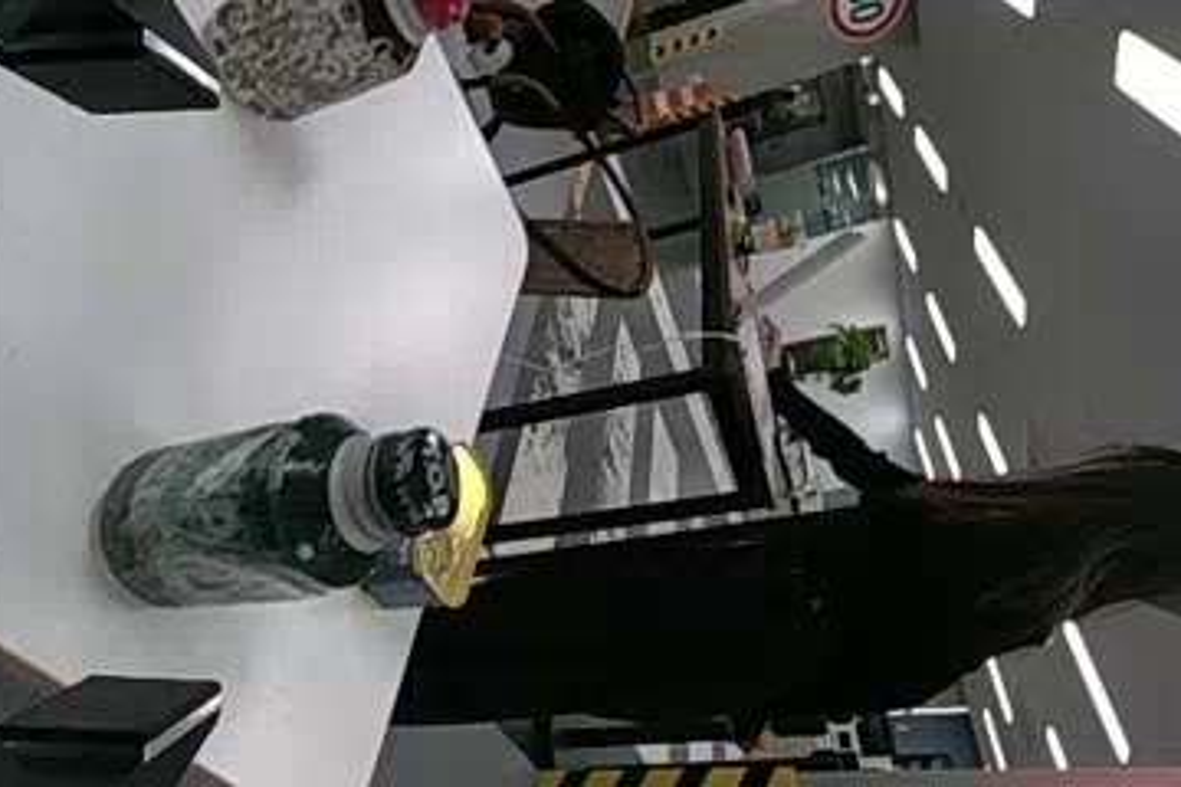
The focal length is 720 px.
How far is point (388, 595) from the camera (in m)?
0.40
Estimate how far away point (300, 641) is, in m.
0.35
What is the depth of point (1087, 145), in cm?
378.2
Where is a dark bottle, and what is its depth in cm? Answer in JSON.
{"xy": [257, 516], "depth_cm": 24.0}
